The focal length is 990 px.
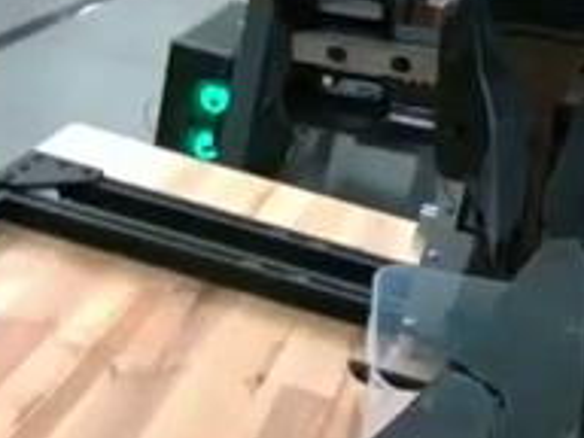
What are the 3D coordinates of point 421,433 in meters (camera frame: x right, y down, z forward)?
(0.009, 0.014, 0.066)

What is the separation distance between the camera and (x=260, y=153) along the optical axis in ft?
7.145

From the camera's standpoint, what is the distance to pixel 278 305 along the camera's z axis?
73.8cm

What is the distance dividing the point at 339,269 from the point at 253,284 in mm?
68

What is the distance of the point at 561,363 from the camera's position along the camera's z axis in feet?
0.242

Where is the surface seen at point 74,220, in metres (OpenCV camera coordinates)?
(-0.153, -0.001, 0.771)

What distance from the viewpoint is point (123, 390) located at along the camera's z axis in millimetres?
633

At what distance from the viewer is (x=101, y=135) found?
2.981 feet

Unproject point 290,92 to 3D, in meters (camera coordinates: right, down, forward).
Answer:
(0.001, -0.040, 0.315)

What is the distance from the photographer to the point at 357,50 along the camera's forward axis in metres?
0.301

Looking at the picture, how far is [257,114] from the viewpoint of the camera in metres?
2.063

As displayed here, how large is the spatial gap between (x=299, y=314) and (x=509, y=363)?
2.172ft

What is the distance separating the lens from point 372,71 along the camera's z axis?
303 millimetres

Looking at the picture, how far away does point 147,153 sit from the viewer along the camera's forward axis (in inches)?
35.19

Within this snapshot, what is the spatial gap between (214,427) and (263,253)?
7.57 inches
